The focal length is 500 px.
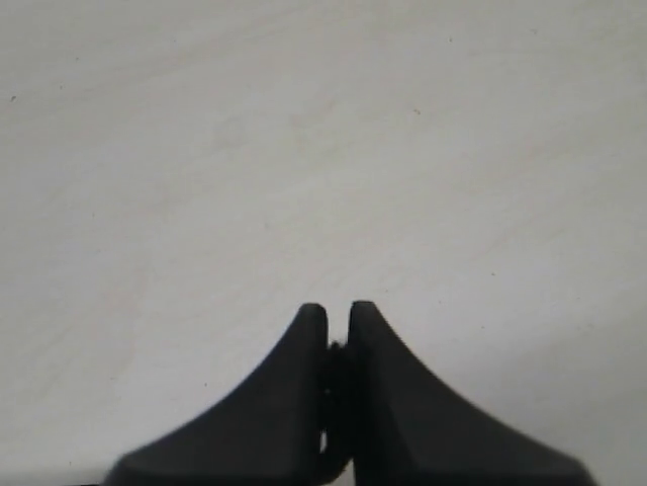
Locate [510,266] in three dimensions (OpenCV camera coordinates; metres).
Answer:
(0.087, 0.020, 0.232)

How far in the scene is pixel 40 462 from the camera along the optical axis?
0.703 ft

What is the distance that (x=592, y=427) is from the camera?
8.07 inches

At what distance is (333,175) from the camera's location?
25.5 cm

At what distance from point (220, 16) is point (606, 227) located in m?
0.238

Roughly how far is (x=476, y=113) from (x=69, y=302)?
0.224 metres

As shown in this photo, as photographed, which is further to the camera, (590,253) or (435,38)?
(435,38)

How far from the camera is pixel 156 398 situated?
0.221 m

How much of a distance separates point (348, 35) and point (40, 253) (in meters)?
0.200

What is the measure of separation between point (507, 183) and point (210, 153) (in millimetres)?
153

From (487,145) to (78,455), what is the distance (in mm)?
238

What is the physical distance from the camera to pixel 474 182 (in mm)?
249

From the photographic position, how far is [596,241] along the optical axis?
23.4 cm

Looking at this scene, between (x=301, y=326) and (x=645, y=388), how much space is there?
0.182 metres

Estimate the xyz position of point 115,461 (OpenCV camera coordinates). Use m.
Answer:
(-0.087, 0.100, 0.211)

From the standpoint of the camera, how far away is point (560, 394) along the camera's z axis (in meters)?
0.211

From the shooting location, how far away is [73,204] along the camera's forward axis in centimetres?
25.9

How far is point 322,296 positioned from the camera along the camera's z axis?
23.3 centimetres

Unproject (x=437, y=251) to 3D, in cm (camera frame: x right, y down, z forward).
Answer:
(5.5, 1.3, 23.7)

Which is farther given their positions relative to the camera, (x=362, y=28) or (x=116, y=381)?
(x=362, y=28)

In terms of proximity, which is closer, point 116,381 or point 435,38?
point 116,381
